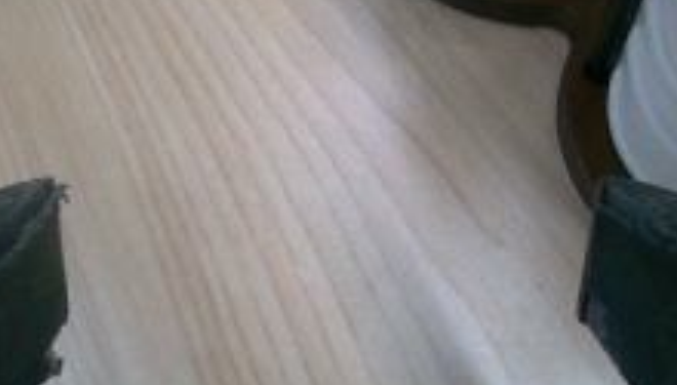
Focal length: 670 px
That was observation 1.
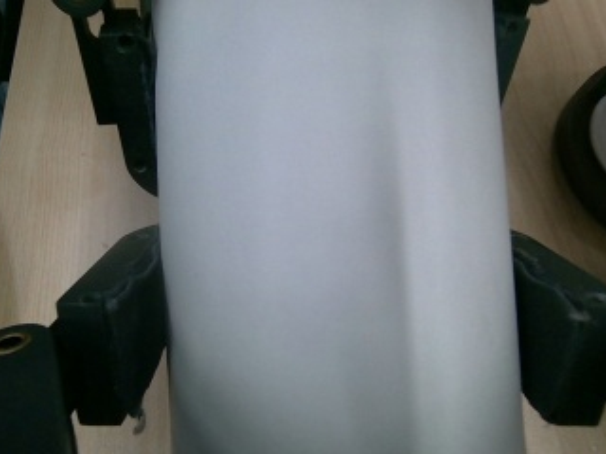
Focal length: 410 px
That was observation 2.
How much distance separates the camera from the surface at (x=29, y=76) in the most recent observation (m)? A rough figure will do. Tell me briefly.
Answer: The camera is 0.23 m from the surface at (x=29, y=76) in the most recent observation.
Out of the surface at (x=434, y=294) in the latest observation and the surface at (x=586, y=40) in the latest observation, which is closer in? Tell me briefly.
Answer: The surface at (x=434, y=294) in the latest observation, by the look of it.
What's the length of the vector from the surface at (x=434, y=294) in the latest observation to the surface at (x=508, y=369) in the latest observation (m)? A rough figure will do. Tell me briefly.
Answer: It comes to 0.02 m.
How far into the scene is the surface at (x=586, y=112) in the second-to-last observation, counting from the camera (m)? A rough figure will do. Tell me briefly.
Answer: 0.18 m, roughly.
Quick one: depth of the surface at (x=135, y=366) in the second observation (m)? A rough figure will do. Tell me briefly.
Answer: 0.07 m or so.
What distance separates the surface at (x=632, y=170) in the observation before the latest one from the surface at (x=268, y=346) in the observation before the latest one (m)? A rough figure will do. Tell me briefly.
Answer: About 0.10 m.
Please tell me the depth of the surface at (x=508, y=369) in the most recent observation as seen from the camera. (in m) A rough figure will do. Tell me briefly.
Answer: Around 0.07 m.
